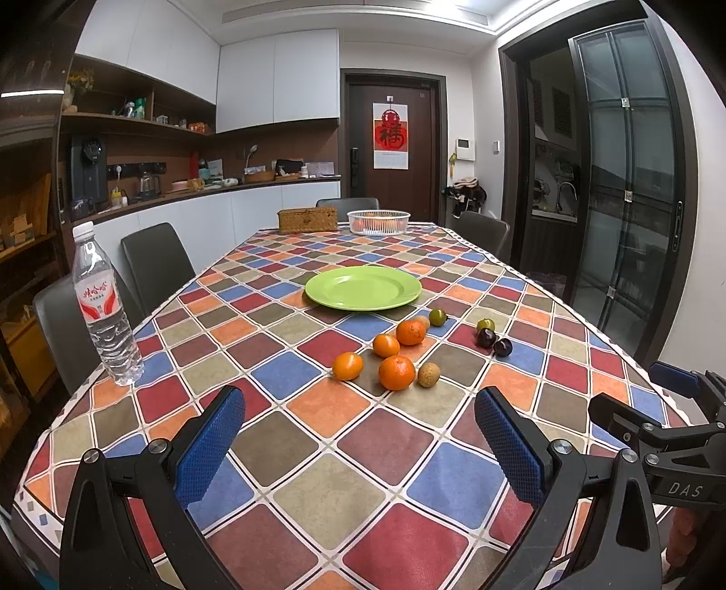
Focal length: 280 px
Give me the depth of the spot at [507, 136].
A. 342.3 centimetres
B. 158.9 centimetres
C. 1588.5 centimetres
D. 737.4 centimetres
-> B
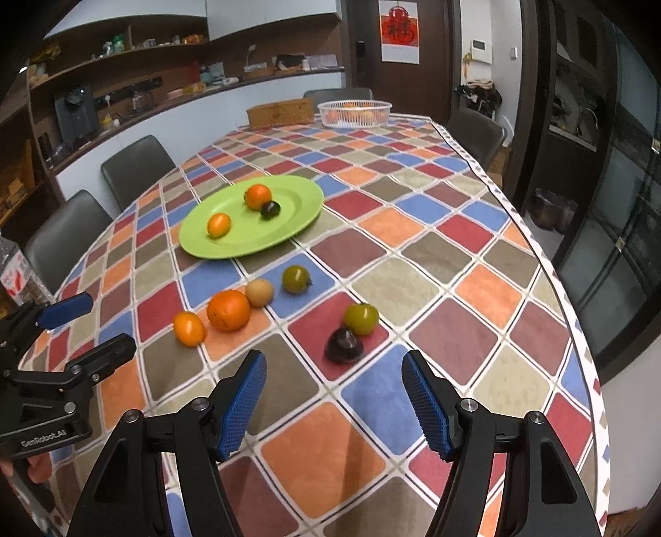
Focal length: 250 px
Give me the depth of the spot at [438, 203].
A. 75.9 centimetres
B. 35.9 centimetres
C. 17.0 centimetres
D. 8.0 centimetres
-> B
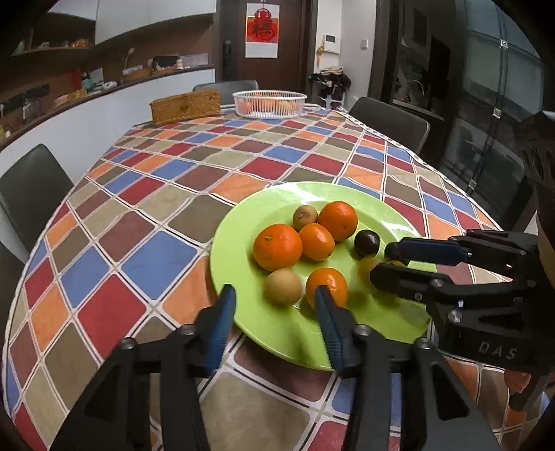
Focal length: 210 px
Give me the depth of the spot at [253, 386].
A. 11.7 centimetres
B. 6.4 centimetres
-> A
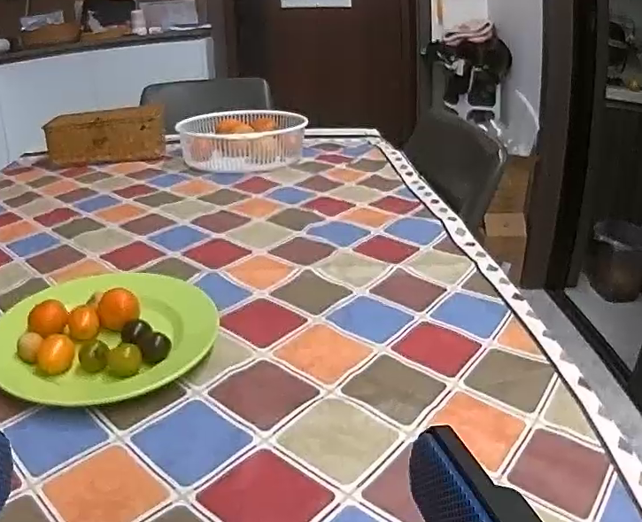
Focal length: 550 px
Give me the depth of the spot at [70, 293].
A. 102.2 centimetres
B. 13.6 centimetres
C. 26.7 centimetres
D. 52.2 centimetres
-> D
